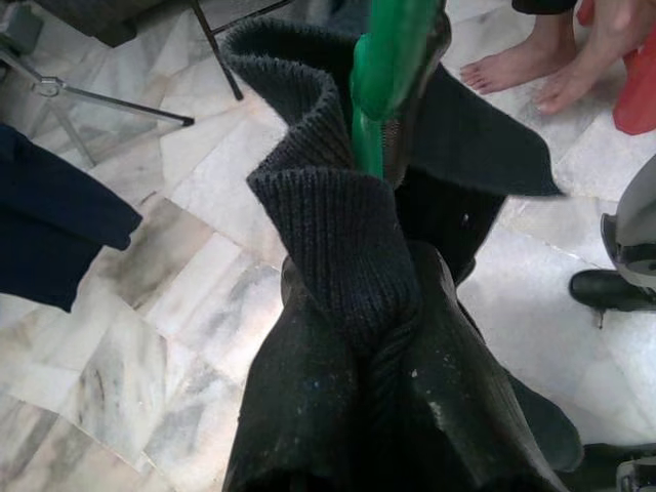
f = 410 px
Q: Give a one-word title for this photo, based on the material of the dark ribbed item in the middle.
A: Fabric
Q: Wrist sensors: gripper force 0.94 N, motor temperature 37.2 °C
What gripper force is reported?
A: 0.94 N
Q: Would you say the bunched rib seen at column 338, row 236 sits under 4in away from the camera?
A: yes
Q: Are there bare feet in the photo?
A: Yes, at the top right.
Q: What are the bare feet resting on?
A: The tiled floor.
